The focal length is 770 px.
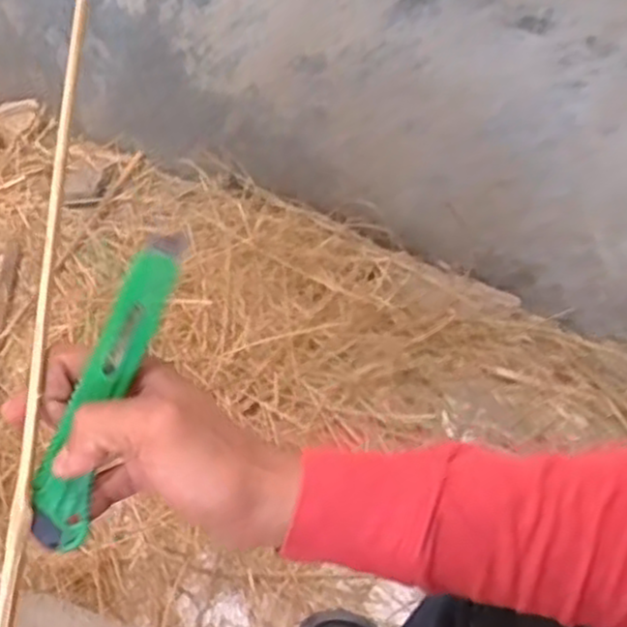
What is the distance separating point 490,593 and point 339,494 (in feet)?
0.296

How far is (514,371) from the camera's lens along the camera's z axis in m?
1.222

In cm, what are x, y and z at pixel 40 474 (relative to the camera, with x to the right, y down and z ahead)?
(-12.6, 7.4, 33.7)

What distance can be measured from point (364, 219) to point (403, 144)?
13.1 cm

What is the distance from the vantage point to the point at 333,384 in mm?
1162

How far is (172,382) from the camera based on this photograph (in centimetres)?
35.0

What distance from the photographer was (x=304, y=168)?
135.3 cm

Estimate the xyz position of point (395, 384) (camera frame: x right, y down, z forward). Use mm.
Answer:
(113, 111, 1175)

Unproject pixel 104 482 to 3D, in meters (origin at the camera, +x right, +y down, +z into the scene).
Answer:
(-0.110, 0.089, 0.390)

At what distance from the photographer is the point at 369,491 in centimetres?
34.9

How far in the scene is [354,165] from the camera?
1308 mm

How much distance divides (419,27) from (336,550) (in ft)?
3.065

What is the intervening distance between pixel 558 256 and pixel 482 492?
0.932 m

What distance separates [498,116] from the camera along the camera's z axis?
1.165 metres

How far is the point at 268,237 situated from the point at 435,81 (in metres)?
0.314

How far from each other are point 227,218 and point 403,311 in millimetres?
324

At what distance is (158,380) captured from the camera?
0.352m

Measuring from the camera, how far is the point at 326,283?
4.179ft
